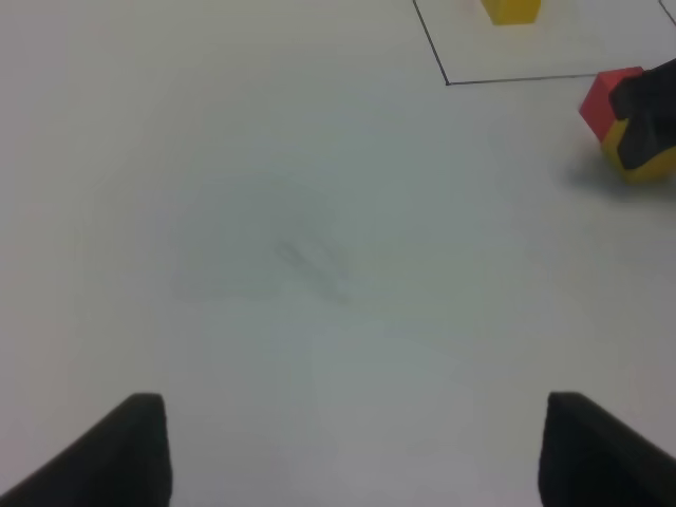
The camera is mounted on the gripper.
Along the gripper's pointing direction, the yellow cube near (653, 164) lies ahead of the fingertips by 31 cm.
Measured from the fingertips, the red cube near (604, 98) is 39 cm away.
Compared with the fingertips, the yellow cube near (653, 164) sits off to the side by 20 cm right.
